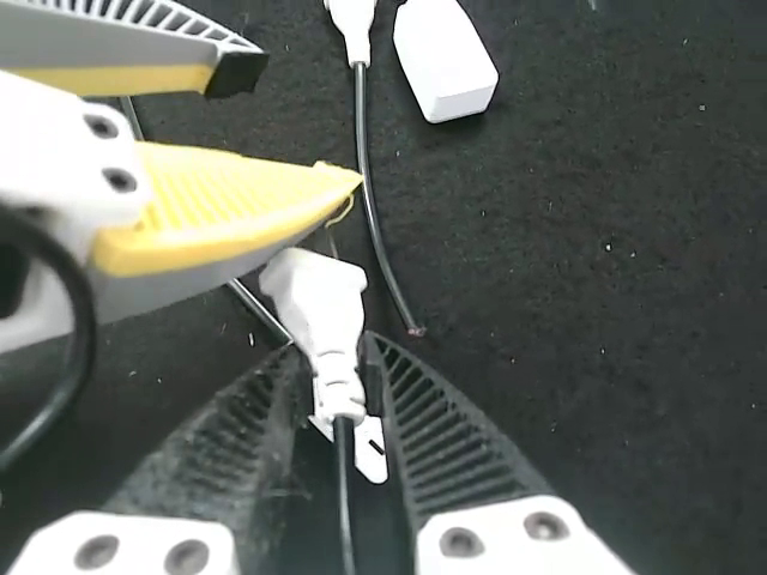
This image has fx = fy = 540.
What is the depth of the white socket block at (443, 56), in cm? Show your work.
Real size ≈ 3.4 cm
Edge pixels: (405, 74), (480, 40)
Apparent size = √((480 - 405)² + (74 - 40)²) = 82 px
Depth = focal length · real size / apparent size = 540 · 3.4 / 82 = 22.4 cm
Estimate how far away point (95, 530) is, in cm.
7.2
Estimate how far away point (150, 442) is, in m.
0.191
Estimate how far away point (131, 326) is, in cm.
20.2
